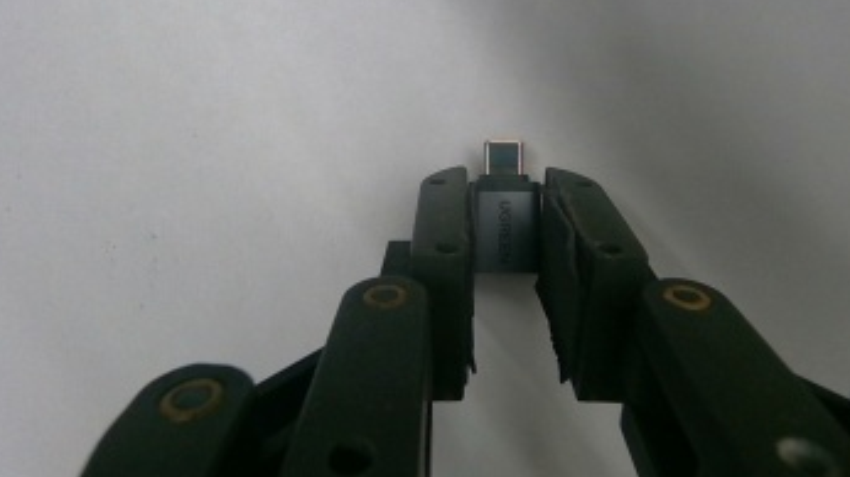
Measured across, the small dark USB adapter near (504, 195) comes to 0.4 inches.
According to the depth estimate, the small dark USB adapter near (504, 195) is 3.7 inches from the camera.
